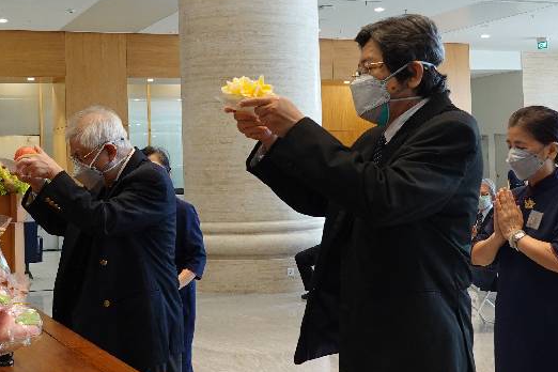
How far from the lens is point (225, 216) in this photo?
9294 mm

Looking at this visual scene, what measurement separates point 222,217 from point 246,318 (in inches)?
66.5

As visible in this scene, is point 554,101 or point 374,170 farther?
point 554,101

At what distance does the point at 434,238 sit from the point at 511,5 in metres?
16.2

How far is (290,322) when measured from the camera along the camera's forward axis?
7.64 metres

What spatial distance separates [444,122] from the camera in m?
2.10

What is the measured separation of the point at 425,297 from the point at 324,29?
17148 mm

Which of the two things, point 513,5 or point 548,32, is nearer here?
point 513,5

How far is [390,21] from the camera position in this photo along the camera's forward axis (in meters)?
2.30

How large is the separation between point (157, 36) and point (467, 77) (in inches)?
315

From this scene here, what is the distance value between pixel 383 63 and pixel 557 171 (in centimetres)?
140

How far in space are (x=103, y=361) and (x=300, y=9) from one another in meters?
7.54

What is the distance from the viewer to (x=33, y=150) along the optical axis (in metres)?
2.93

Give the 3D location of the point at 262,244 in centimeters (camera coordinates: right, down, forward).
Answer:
(-19, 61, 917)

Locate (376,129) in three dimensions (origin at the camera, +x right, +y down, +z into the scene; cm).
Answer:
(25, -15, 234)

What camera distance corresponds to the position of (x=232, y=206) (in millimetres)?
9283

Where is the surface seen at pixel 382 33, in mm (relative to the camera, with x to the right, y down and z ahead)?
(255, -385, 2255)

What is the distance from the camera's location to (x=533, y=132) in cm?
325

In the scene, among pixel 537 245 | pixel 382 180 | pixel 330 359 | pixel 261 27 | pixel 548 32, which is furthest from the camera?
pixel 548 32

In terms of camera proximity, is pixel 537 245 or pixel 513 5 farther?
pixel 513 5

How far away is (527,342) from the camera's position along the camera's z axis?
3046mm

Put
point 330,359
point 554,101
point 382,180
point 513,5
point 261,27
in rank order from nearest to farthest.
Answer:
1. point 382,180
2. point 330,359
3. point 261,27
4. point 513,5
5. point 554,101

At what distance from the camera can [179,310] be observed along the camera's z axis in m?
3.37
